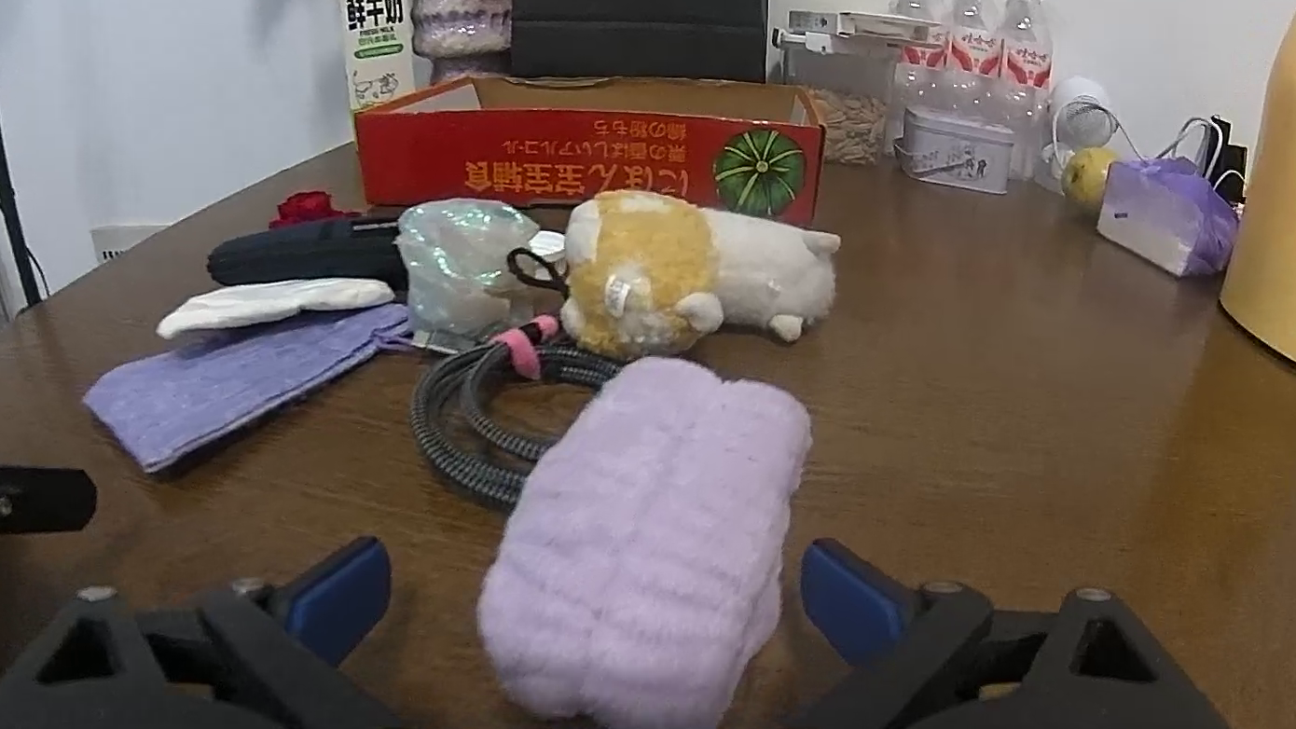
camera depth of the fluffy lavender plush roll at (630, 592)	12.7 centimeters
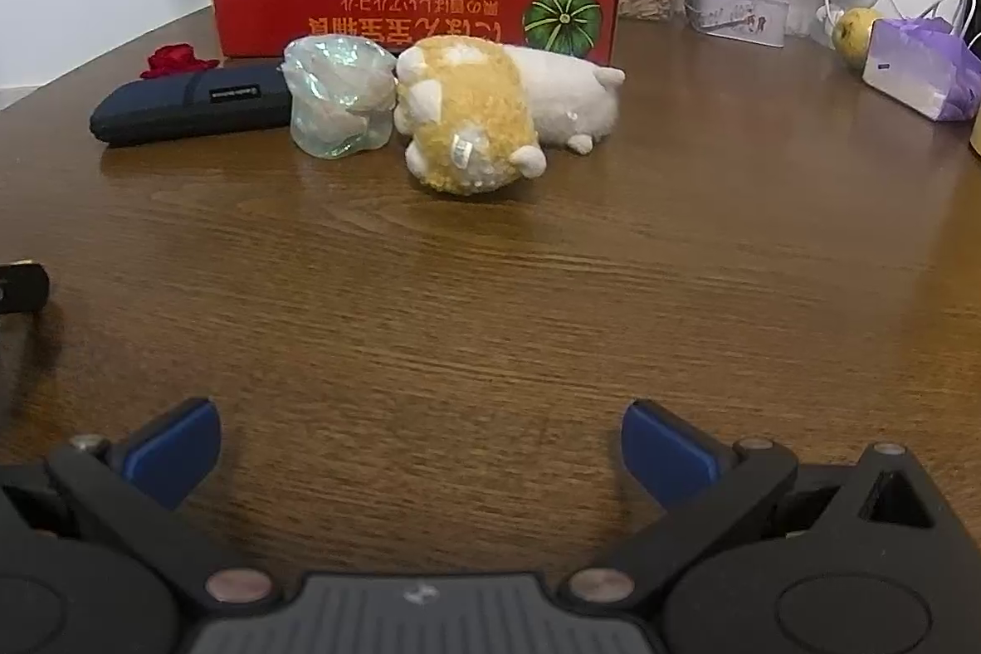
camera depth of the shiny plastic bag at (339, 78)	29.4 centimeters
